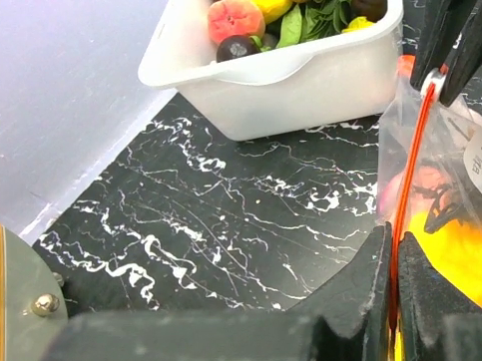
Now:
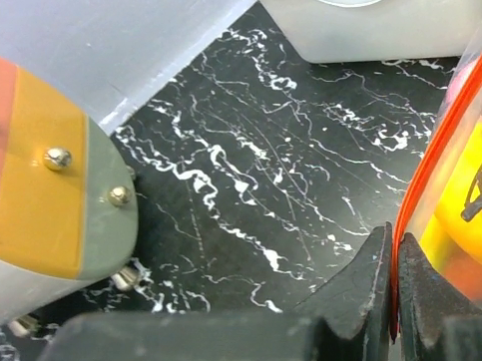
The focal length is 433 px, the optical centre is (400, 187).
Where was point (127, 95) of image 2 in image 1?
[49, 200]
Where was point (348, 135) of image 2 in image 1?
[282, 203]
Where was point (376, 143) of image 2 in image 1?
[309, 206]
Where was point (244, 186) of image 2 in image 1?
[183, 272]
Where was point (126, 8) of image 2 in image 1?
[41, 115]
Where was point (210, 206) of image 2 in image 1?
[148, 299]
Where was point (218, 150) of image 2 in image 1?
[151, 240]
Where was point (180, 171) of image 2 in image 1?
[112, 268]
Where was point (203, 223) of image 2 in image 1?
hidden
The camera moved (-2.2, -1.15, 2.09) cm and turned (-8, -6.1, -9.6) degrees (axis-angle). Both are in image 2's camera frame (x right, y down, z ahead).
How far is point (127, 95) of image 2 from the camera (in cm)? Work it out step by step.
Same point in image 1: (49, 200)
Lens distortion: too large to triangulate
Depth by eye ≈ 63.3 cm
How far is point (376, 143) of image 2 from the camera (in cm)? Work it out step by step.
Same point in image 1: (309, 206)
Lens distortion: small
With the camera's turn undone = (309, 206) rotated by (8, 6.1, 9.6) degrees = (359, 134)
Shift in x = 359 − 376 = -17 px
Pixels from centre = 359 − 400 = -41 px
Depth = (focal length × move right − pixels from centre × move ahead) / shift = (433 × (-2.2) − (-41) × 2.09) / (-17) = (-952.6 − (-85.69)) / (-17) = -866.91 / (-17) = 51.0 cm
